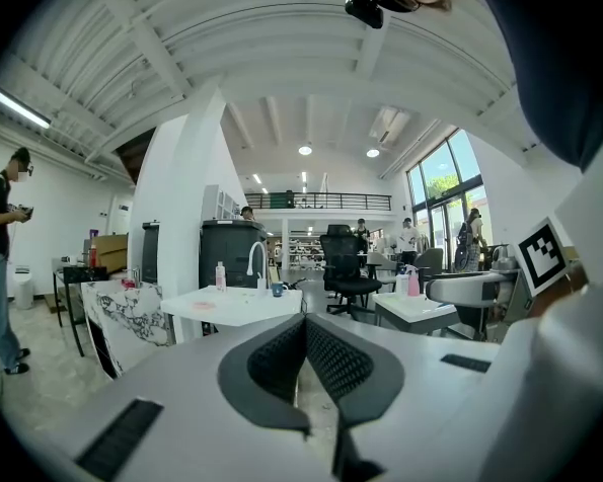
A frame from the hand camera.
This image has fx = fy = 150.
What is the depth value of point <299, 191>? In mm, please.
6592 millimeters
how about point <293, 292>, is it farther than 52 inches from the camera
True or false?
false
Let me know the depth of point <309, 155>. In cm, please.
614.9 centimeters
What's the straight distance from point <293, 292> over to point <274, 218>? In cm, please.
553.2 centimeters
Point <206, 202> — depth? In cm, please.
222.2 centimeters
